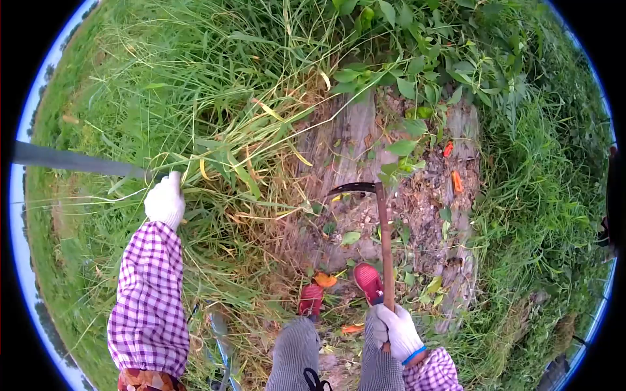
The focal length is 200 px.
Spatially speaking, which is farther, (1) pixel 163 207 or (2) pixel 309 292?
(2) pixel 309 292

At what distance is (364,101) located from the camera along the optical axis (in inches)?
28.44

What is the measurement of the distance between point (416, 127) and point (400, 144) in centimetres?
5.0

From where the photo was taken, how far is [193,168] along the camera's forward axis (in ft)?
1.13

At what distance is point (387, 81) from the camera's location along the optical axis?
364 mm

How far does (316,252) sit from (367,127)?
0.55 m

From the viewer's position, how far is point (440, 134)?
747 mm

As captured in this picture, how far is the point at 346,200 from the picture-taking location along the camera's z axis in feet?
2.52

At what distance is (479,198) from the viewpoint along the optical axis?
29.79 inches

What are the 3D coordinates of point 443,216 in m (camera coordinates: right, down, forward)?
(0.555, 0.059, 0.753)

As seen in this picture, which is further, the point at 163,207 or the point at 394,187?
the point at 394,187

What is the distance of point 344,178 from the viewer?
0.77 m

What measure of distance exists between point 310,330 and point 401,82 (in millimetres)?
807

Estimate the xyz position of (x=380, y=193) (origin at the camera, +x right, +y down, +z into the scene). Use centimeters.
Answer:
(18.1, -2.5, 54.9)

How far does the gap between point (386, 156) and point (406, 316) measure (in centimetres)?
61.2

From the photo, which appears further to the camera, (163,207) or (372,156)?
(372,156)

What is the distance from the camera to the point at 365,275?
692mm

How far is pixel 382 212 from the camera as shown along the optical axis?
0.51 m

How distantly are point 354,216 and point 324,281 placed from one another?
0.29m

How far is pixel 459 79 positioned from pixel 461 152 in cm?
55.2

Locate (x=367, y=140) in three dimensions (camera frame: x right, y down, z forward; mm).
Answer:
(201, -245, 753)
